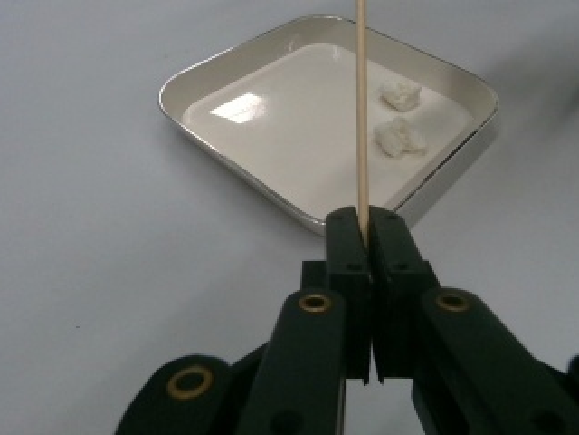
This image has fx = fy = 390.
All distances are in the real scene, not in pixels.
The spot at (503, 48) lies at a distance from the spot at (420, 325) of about 30.0 cm.
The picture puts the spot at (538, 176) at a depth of 20.0 cm.
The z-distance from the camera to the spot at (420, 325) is 6.7 cm.
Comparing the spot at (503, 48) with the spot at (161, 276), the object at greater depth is the spot at (503, 48).
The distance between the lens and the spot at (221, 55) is 24.2 cm.
